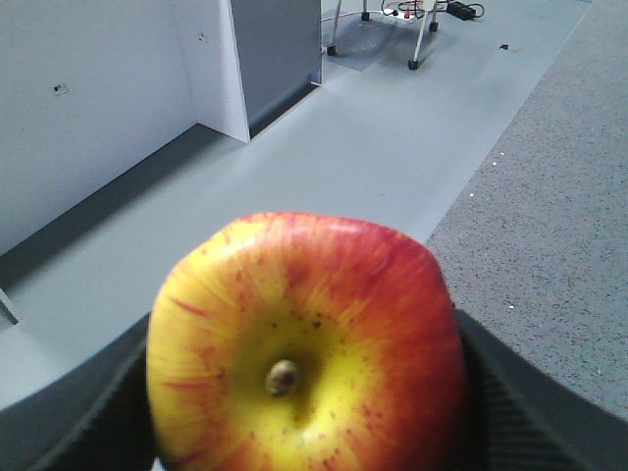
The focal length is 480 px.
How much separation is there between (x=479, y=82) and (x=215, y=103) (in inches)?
54.08

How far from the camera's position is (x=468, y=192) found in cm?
71.1

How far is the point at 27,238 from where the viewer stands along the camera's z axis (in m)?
1.828

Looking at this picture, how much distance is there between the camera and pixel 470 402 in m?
0.093

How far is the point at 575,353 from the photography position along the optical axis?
1.706 feet

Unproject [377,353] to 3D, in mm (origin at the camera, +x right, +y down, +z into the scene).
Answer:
(12, 25, 91)

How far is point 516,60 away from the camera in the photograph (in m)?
2.708

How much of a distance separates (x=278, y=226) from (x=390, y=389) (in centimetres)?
3.8

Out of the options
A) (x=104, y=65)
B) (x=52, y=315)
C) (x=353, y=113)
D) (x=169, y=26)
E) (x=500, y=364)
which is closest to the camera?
(x=500, y=364)

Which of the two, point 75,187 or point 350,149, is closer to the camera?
point 75,187

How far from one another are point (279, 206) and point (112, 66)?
0.821m

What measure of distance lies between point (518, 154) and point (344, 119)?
63.56 inches

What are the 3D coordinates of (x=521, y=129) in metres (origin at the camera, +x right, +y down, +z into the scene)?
(0.356, -0.157, 0.829)

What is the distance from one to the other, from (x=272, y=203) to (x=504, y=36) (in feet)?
6.393

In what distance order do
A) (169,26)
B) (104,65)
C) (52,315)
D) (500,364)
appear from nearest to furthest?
(500,364) → (52,315) → (104,65) → (169,26)

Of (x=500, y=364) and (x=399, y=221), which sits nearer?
(x=500, y=364)

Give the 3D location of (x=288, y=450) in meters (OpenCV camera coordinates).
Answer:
(-0.004, 0.041, 0.087)

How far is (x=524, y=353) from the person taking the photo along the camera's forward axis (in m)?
0.521

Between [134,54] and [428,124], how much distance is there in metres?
1.313

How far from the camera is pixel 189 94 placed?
2.233 metres

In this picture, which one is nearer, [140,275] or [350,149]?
[140,275]

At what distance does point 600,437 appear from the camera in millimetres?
66

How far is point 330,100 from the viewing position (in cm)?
246.2
